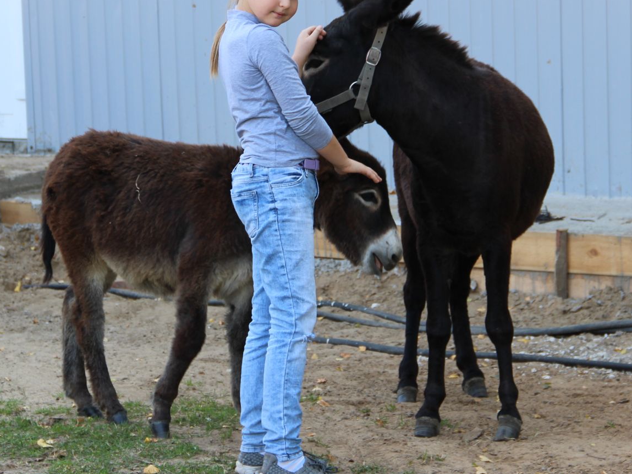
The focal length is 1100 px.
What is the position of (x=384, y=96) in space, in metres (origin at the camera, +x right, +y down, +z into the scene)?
(0.30, -0.61, 4.78)

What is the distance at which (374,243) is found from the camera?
5.16 meters

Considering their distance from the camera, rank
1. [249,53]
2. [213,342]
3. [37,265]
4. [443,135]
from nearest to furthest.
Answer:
1. [249,53]
2. [443,135]
3. [213,342]
4. [37,265]

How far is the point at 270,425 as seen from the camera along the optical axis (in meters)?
4.28

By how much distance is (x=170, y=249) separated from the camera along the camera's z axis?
16.7ft

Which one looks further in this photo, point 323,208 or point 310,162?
point 323,208

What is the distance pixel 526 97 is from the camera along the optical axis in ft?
18.5

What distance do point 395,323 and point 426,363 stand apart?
717 mm

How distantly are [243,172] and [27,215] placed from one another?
5428mm

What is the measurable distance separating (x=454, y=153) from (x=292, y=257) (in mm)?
1123

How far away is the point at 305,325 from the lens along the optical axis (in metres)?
4.28

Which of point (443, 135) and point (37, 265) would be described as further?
point (37, 265)

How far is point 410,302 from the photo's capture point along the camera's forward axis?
232 inches

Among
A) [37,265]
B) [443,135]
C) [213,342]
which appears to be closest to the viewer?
[443,135]

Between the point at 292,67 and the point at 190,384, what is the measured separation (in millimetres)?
2456

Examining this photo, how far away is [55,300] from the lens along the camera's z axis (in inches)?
314

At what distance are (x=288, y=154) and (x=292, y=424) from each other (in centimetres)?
105

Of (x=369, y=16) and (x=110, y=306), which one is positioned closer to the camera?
(x=369, y=16)

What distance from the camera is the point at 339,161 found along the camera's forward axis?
4281 mm

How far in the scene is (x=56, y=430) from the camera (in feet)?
16.8

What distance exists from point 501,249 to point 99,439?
2026 millimetres

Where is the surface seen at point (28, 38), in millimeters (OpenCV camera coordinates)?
(-2792, -1924, 10518)

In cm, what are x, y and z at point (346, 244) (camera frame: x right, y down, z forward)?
(14, 4, 525)
